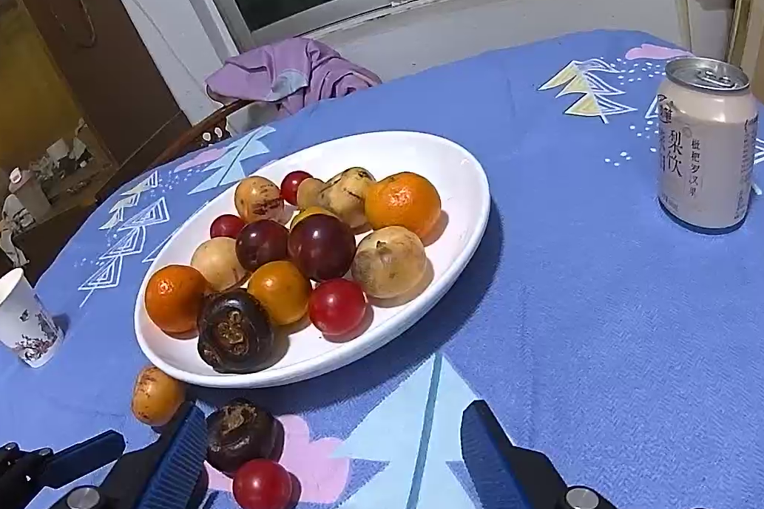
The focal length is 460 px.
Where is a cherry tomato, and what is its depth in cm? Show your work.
Position in the image: (339, 299)
Opposite edges: (316, 326), (358, 285)
Size in pixels = √((358 - 316)² + (326 - 285)²) = 59 px
Physical size ≈ 3.1 cm
Depth = focal length × physical size / size in pixels = 460 × 3.1 / 59 = 24.2 cm
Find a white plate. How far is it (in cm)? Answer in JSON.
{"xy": [384, 153], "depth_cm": 36.1}
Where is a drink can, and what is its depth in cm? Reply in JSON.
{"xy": [704, 96], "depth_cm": 16.1}
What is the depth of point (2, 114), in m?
1.241
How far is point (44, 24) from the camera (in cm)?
87.4
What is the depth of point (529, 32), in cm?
107.5
